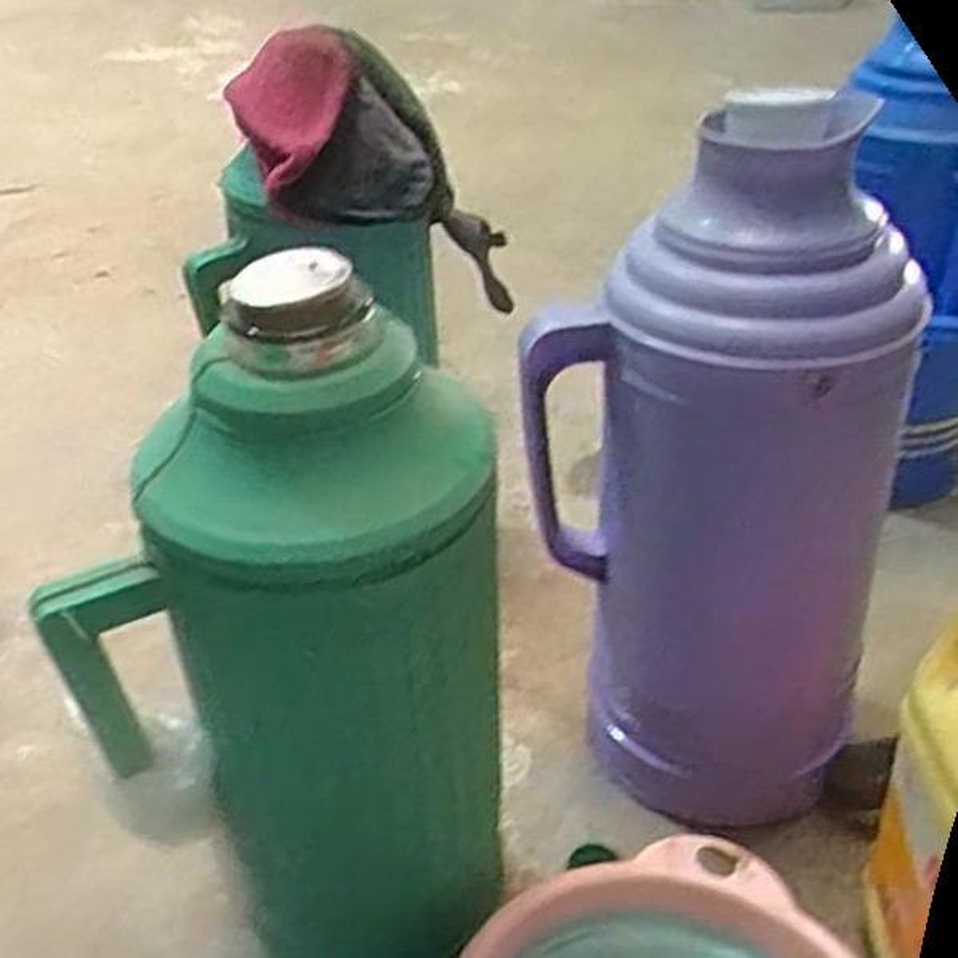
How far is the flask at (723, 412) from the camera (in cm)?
50.6
